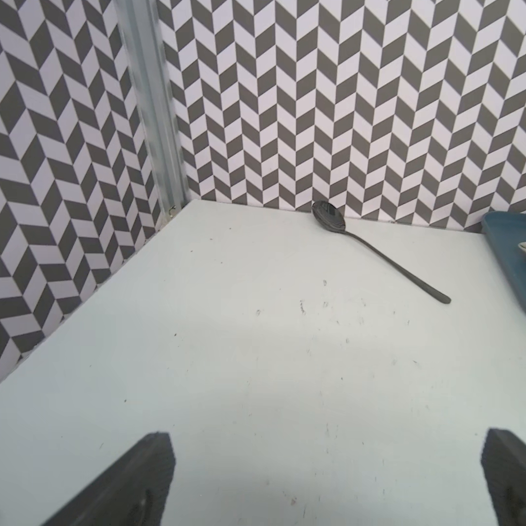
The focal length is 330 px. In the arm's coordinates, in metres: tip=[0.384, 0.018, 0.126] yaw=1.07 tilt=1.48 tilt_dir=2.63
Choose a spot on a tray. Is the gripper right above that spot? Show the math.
Tray: pixel (510, 243)
Going straight down, the gripper lands: below the picture
Gap right in the picture ≈ 0.245 m
Gap up in the picture ≈ 0.289 m
Picture right, in the arm's axes = (cos(yaw), sin(yaw)) = (cos(1.07), sin(1.07)) = (0.480, 0.877)
Picture up, in the arm's axes = (-sin(yaw), cos(yaw)) = (-0.877, 0.480)
Move = gap right × picture right + gap up × picture up = 0.245 × (0.480, 0.877) + 0.289 × (-0.877, 0.480) = (-0.136, 0.354) m
New position = tip + move = (0.384, 0.018) + (-0.136, 0.354) = (0.248, 0.372) m
Length of the move = √((-0.136)² + 0.354²) = 0.379 m
Lined up (within 0.02 m)? 0.379 ≥ 0.02, so no
